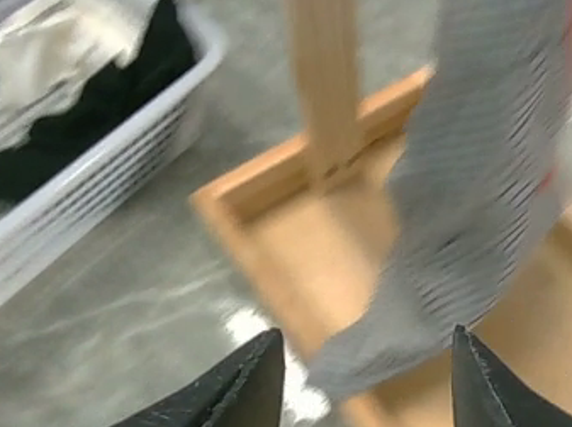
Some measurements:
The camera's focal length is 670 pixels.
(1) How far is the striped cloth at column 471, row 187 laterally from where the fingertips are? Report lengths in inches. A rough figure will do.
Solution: Around 2 in to the right.
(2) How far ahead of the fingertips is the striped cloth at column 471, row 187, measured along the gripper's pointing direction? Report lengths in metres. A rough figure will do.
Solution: That'd be 0.19 m.
